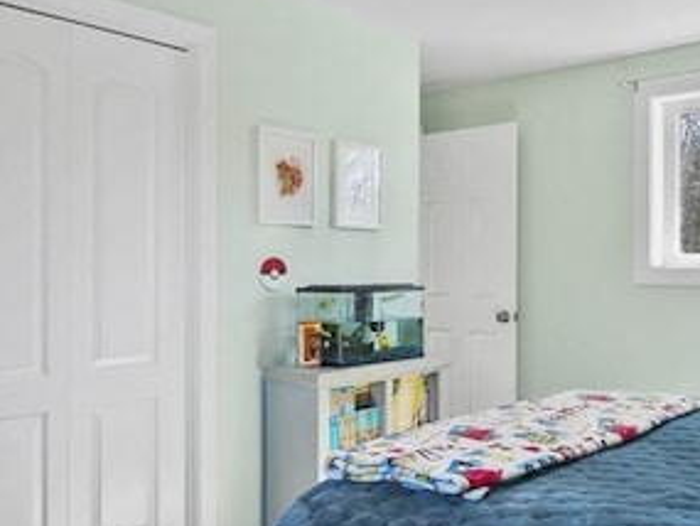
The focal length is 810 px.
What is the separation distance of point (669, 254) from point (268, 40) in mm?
2205

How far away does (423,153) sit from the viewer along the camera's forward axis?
15.8ft

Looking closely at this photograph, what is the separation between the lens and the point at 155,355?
287cm

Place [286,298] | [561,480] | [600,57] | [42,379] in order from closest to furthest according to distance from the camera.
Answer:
[561,480], [42,379], [286,298], [600,57]

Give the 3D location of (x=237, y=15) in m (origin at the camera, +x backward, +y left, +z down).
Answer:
(-3.09, 0.41, -0.91)

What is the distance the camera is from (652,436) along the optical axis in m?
1.83

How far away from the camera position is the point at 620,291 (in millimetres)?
4064

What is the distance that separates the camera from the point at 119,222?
2764 mm

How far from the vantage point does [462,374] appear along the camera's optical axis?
4614mm

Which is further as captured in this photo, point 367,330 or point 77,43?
point 367,330

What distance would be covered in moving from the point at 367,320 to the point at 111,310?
101cm

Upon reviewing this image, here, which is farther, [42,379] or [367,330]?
[367,330]

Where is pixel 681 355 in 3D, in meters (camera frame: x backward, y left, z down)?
(-3.81, -1.62, 0.45)

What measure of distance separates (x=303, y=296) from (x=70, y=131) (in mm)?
1075

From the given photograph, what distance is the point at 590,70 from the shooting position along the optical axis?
13.8 ft

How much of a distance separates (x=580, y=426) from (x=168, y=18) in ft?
6.42

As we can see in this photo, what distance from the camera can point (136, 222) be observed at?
111 inches

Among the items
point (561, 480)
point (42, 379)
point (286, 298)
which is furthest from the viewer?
point (286, 298)

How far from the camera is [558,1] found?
329 centimetres

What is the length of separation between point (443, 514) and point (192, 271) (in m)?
1.82

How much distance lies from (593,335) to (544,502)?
118 inches

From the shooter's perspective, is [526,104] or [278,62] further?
[526,104]

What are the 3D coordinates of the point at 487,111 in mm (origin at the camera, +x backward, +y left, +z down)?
(-4718, -811, -871)
